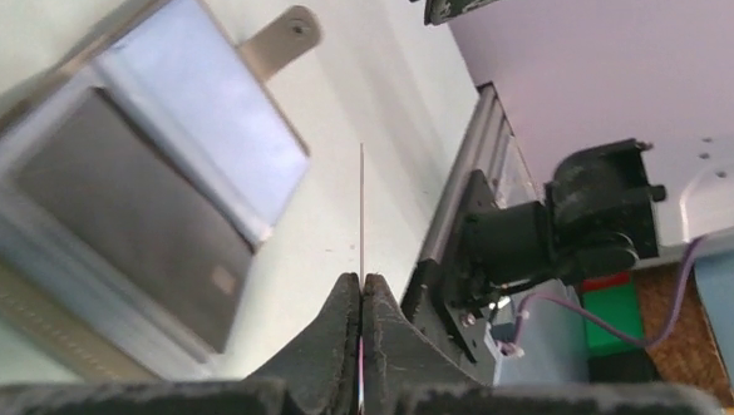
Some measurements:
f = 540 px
Input: Need to know how much deeper the spot at (590, 210) is than the spot at (28, 79). Give it in mm.
Output: 203 mm
Input: Camera-to-spot at (644, 94) range (mm)?
Output: 658 mm
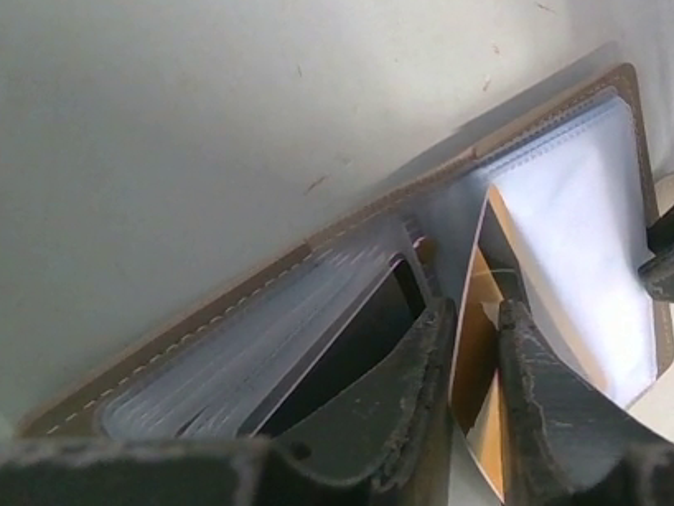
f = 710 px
Input: Need to know how much deeper the spot at (256, 116) is than the spot at (541, 393). Give it in mm.
Output: 44 mm
Input: Camera-to-spot at (358, 467) range (mm)?
Output: 70 mm
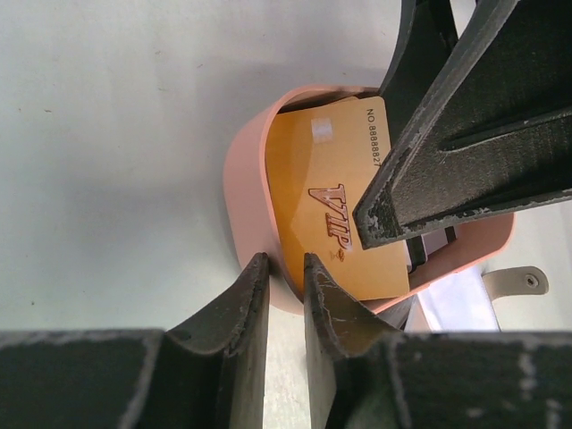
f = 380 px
Input: Camera-to-spot at (355, 55) range (mm)?
Output: 239 mm
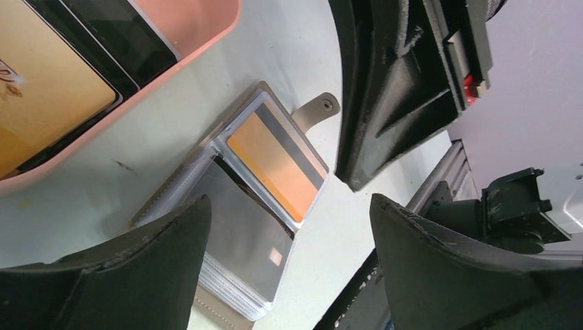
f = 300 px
Input: Camera-to-spot at (300, 272) range (mm)?
Output: 237 mm
